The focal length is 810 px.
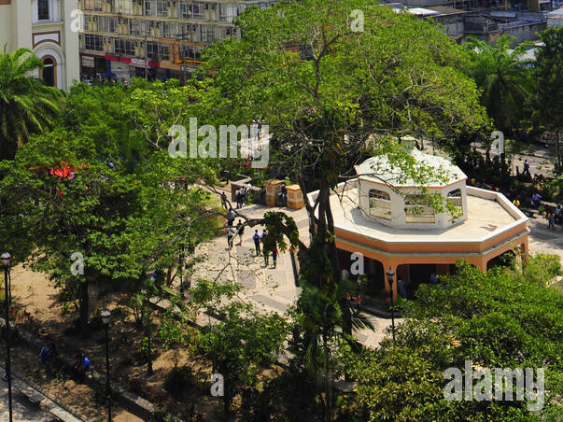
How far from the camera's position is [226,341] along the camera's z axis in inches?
995

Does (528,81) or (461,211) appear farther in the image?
(528,81)

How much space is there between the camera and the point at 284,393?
27.2m

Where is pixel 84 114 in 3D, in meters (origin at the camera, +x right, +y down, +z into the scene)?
(-10.49, -5.14, 42.14)

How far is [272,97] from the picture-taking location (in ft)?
84.7

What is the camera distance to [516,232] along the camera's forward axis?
38.4 meters

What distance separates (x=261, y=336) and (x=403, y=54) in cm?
1060

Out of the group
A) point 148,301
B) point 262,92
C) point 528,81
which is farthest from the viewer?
point 528,81

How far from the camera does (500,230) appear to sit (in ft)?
122

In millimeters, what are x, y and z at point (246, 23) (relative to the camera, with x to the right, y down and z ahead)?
(-1303, -6817, 29158)

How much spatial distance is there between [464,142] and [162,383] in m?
33.1

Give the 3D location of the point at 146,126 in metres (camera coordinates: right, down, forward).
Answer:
(-5.40, -3.37, 31.71)

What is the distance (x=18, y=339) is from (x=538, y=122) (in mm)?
37107

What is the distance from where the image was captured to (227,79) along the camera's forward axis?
91.2ft

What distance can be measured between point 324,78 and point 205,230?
673cm

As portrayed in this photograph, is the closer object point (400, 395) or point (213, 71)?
point (400, 395)

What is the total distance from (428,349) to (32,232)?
1693cm

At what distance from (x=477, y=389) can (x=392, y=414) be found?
2224mm

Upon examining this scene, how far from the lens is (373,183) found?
129ft

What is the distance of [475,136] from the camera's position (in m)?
55.4

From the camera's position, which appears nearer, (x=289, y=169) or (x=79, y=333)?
(x=289, y=169)

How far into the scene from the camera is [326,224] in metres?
28.8

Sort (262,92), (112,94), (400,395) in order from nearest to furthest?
1. (400,395)
2. (262,92)
3. (112,94)
